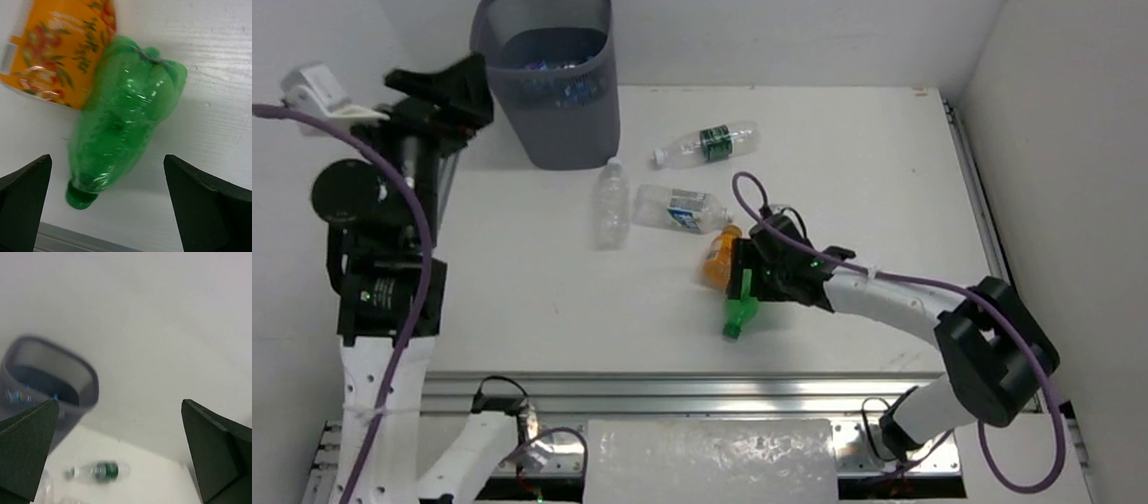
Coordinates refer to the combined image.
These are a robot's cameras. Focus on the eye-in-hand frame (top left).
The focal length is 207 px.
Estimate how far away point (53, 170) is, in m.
0.22
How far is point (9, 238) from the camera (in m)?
0.09
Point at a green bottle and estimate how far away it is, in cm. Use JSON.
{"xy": [122, 120], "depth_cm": 12.5}
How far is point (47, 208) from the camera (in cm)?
24.0
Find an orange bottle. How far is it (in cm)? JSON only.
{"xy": [59, 47], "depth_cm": 12.0}
